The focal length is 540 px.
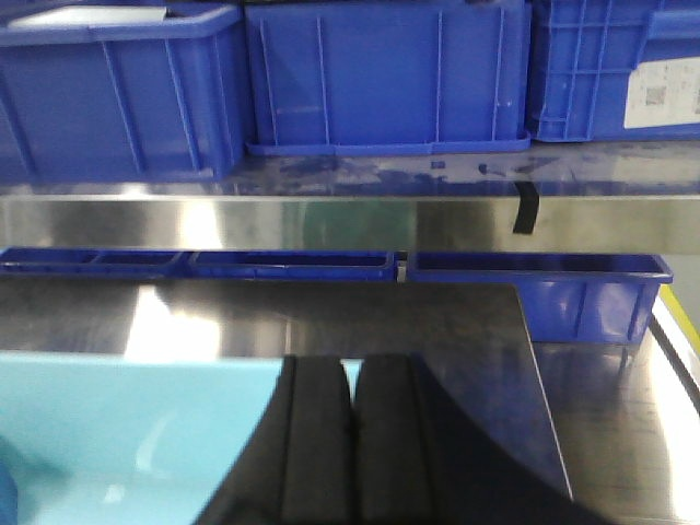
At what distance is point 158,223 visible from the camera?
55.0cm

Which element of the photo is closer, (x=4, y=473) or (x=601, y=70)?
(x=4, y=473)

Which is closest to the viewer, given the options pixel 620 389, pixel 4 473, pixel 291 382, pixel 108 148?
pixel 291 382

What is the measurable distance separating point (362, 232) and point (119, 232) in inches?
9.90

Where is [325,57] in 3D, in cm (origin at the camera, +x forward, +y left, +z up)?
(63.7, 3.1, 22.1)

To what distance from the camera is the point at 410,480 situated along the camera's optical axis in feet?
0.25

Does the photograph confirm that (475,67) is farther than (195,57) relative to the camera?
Yes

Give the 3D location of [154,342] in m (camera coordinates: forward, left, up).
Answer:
(0.506, 0.183, -0.091)

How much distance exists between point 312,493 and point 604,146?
66.8 cm

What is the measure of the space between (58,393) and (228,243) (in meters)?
0.23

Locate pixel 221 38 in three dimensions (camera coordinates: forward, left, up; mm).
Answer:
(577, 138, 220)

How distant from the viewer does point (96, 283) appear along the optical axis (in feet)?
1.97

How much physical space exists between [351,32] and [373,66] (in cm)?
4.5

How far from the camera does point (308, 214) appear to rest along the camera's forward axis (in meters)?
0.53

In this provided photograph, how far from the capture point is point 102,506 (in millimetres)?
356

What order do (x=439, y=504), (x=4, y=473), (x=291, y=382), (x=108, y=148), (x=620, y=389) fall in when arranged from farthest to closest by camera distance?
(x=620, y=389) > (x=108, y=148) > (x=4, y=473) > (x=291, y=382) > (x=439, y=504)

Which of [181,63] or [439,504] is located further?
[181,63]

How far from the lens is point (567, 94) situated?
63.8cm

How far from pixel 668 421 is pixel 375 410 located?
3.279 ft

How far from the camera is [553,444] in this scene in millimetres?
382

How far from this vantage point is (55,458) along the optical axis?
377 mm

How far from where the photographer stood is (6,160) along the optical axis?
61.1 cm

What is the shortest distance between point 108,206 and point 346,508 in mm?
537
